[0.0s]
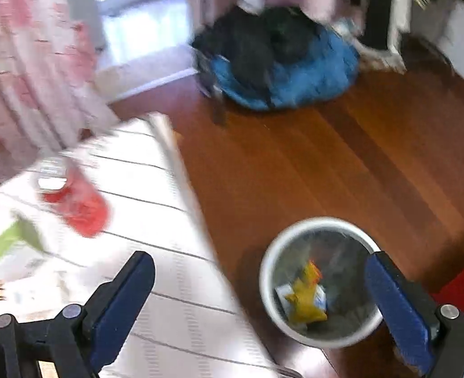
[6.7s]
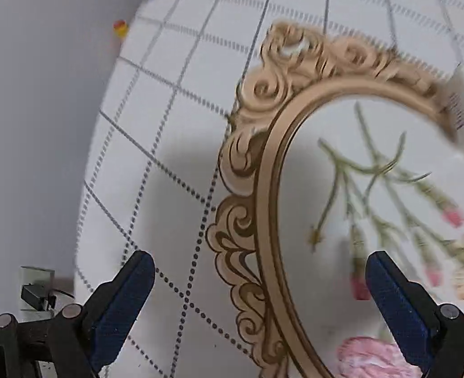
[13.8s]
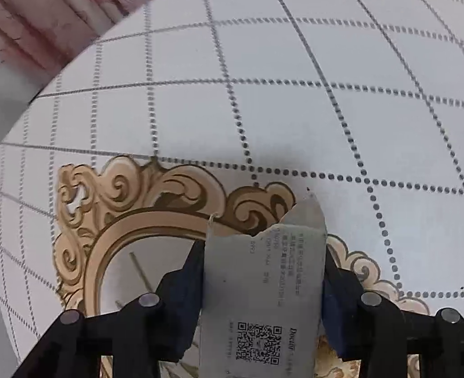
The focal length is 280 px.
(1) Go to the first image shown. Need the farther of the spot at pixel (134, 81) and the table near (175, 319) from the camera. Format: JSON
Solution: {"answer": "spot at pixel (134, 81)"}
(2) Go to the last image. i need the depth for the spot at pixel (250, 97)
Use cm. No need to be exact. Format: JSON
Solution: {"answer_cm": 16}
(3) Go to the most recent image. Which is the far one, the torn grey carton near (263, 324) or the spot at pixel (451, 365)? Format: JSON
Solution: {"answer": "torn grey carton near (263, 324)"}
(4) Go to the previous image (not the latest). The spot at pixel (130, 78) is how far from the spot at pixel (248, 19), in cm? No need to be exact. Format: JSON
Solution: {"answer_cm": 11}
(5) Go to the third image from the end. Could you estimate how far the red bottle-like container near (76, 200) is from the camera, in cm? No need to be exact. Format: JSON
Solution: {"answer_cm": 27}
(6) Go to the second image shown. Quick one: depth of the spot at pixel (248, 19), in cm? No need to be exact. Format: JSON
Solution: {"answer_cm": 19}
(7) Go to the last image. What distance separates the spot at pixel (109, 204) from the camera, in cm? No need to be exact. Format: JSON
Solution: {"answer_cm": 17}
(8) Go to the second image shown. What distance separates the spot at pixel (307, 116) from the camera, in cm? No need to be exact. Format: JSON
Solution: {"answer_cm": 15}
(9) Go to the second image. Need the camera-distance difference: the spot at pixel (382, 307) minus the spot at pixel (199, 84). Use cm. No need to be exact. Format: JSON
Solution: {"answer_cm": -10}
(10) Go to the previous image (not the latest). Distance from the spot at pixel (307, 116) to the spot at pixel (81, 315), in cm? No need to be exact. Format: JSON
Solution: {"answer_cm": 15}
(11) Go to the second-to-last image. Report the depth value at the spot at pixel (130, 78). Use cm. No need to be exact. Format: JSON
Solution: {"answer_cm": 21}
